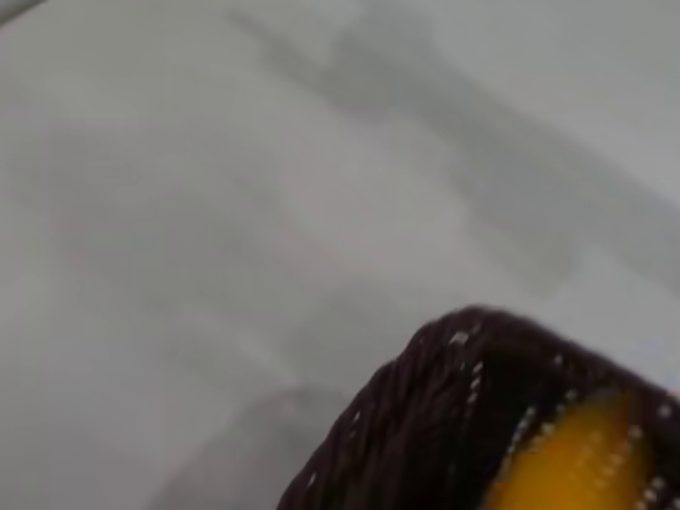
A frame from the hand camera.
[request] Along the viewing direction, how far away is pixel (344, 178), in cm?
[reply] Roughly 50.6 cm.
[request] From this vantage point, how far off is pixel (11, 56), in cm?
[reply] Roughly 49.0 cm.
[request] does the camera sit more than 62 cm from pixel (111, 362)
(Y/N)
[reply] N.
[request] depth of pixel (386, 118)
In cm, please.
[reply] Roughly 53.8 cm.
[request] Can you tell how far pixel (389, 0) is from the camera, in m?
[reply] Roughly 0.593 m.
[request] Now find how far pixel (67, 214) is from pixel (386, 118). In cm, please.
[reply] Roughly 16.6 cm.
